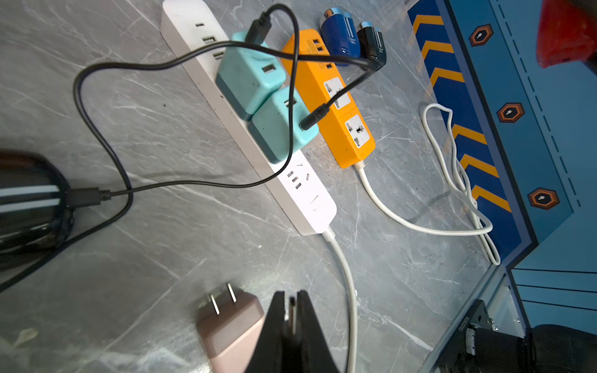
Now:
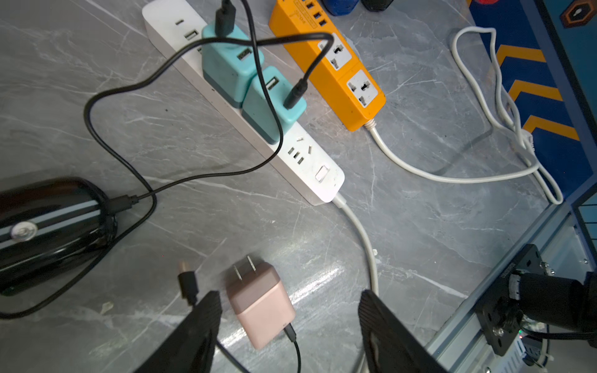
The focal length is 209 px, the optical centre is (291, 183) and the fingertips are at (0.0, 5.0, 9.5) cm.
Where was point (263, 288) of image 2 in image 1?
[244, 324]
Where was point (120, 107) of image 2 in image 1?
[111, 89]
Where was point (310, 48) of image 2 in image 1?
[317, 84]
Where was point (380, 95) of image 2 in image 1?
[371, 140]
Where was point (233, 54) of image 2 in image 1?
[258, 65]
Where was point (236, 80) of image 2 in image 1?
[255, 91]
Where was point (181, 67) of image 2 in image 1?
[192, 67]
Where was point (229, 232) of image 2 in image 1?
[210, 252]
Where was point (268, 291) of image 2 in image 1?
[250, 327]
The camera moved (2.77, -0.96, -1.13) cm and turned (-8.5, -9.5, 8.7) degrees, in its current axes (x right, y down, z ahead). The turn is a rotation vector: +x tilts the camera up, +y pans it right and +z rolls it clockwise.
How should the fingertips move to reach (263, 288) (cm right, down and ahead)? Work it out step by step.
Same point in image 1: (244, 324)
Lens distortion: small
Corrected for the turn = (244, 324) rotated by (8.5, 9.5, -8.7) degrees = (299, 283)
Parallax in x = 299 - 263 = 36 px
Pixels from centre = 299 - 291 = 8 px
Depth = (focal length × move right - pixels from centre × move ahead) / parallax = (209 × 2.77 - 8 × (-1.13)) / 36 = (578.93 - (-9.04)) / 36 = 587.97 / 36 = 16.3 cm
Right of the camera ≈ -2.2 cm
Down from the camera ≈ 7.7 cm
Offset = (right, down, depth) - fingertips = (-2.2, 7.7, 16.3) - (0.0, 5.0, 9.5) = (-2.2, 2.7, 6.8) cm
Between the fingers? no
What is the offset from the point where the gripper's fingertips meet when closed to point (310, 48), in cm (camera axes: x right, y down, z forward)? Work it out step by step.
Same point in image 1: (317, 84)
Lens distortion: small
Corrected for the turn = (317, 84) rotated by (8.5, 9.5, -8.7) degrees = (337, 33)
Parallax in x = 337 - 310 = 27 px
Pixels from centre = 337 - 291 = 46 px
Depth = (focal length × move right - pixels from centre × move ahead) / parallax = (209 × 2.77 - 46 × (-1.13)) / 27 = (578.93 - (-51.98)) / 27 = 630.91 / 27 = 23.4 cm
Right of the camera ≈ 2.1 cm
Down from the camera ≈ -14.1 cm
Offset = (right, down, depth) - fingertips = (2.1, -14.1, 23.4) - (0.0, 5.0, 9.5) = (2.1, -19.1, 13.9) cm
Between the fingers? no
